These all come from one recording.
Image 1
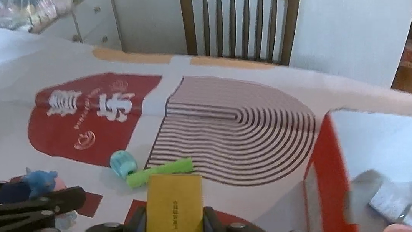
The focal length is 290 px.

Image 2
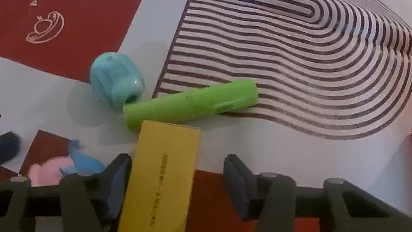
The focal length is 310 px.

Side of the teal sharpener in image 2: left.
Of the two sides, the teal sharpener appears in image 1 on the left.
